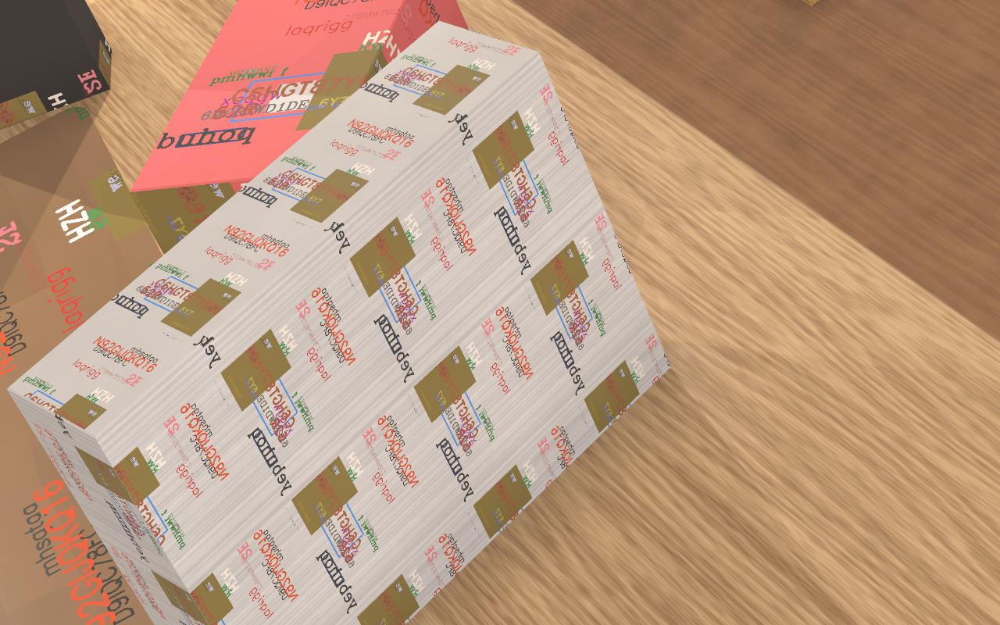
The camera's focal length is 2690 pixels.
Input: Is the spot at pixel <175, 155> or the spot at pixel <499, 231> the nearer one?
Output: spot at pixel <499, 231>
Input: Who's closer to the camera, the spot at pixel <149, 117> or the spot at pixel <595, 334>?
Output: spot at pixel <595, 334>
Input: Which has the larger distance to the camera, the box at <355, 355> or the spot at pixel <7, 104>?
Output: spot at pixel <7, 104>
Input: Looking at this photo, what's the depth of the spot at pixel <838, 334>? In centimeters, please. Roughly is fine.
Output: 108
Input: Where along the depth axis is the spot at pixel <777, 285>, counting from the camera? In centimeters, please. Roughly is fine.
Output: 112
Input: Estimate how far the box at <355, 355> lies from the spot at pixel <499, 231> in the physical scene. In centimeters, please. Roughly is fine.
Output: 8
